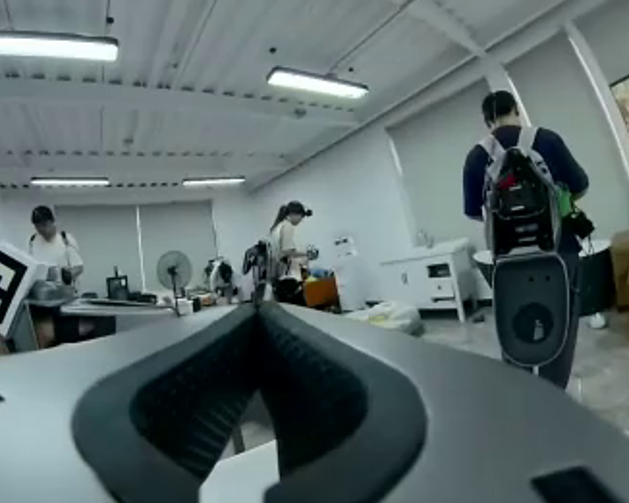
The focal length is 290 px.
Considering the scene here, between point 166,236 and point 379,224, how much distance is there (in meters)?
3.26

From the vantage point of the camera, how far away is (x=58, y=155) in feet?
9.78

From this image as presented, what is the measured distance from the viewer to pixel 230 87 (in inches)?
98.25

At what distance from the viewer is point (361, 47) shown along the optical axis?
2088mm

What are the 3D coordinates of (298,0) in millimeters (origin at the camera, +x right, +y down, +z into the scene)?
(-58, -1737, 1564)

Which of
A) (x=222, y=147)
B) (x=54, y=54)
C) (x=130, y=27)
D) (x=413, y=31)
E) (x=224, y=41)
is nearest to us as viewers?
(x=54, y=54)

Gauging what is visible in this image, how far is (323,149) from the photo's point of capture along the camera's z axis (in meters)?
4.50

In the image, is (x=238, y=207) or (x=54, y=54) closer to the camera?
(x=54, y=54)

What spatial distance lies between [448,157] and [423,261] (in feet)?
4.12

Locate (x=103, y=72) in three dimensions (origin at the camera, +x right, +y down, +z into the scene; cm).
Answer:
(-176.1, -141.3, 172.0)

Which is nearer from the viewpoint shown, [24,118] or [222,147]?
[24,118]

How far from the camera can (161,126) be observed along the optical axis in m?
2.92

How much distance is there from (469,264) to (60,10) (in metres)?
4.31

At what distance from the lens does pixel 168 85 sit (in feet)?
7.19

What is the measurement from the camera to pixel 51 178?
9.829 ft

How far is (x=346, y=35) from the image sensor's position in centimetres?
207.8

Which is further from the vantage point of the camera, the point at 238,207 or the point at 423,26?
the point at 238,207

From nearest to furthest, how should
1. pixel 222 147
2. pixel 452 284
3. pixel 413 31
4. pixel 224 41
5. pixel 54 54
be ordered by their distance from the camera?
1. pixel 54 54
2. pixel 224 41
3. pixel 413 31
4. pixel 452 284
5. pixel 222 147

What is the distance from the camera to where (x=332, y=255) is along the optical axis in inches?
189.74

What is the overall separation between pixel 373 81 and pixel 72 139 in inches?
149.63

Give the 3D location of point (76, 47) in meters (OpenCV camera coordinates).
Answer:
(-1.424, -1.146, 1.095)

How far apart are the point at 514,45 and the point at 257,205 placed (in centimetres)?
416.3

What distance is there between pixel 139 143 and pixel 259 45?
7.596ft
